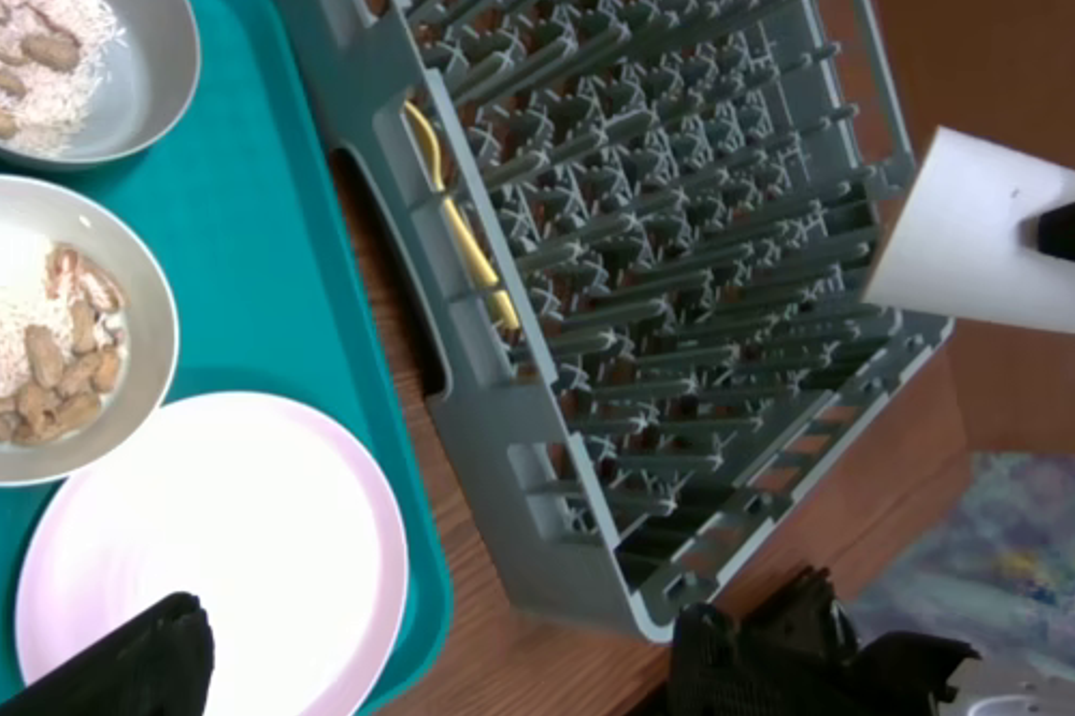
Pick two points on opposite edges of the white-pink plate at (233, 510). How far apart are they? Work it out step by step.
Real size ≈ 18.4 cm
Opposite edges: (58, 490), (387, 654)
Size in the image = √((387 - 58)² + (654 - 490)²) = 368 px
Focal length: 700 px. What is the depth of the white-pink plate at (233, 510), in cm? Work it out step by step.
Depth = focal length × real size / size in the image = 700 × 18.4 / 368 = 35.0 cm
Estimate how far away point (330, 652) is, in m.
0.371
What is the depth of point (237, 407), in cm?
34.1
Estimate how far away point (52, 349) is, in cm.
29.8
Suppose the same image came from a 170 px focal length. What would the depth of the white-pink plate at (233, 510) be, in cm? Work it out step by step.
Depth = focal length × real size / size in the image = 170 × 18.4 / 368 = 8.5 cm
